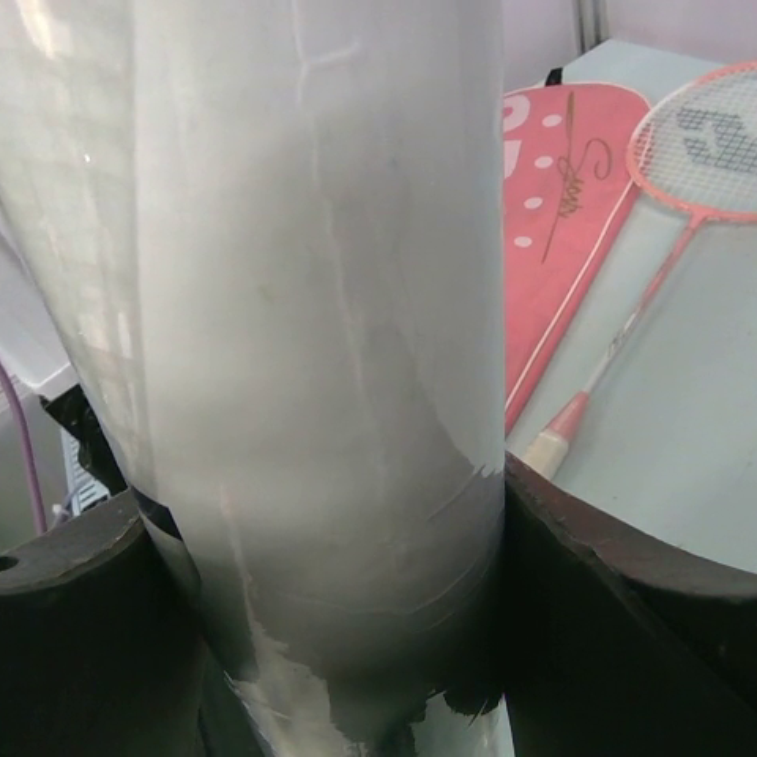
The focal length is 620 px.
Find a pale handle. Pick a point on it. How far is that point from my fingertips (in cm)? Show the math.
Where the fingertips would meet: at (350, 452), depth ~ 14.9 cm
Pale handle: at (543, 456), depth ~ 42.7 cm
Ahead = object depth - fingertip depth = 42.7 - 14.9 = 27.8 cm
Right of the fingertips ~ 13.1 cm
Down from the fingertips ~ 3.5 cm
Straight-line distance = sqrt(ahead**2 + right**2 + down**2) = sqrt(27.8**2 + 13.1**2 + 3.5**2) = 30.9 cm
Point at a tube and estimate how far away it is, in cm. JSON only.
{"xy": [248, 190], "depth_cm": 5.7}
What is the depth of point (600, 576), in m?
0.07
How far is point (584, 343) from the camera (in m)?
0.50
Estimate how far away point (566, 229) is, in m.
0.58
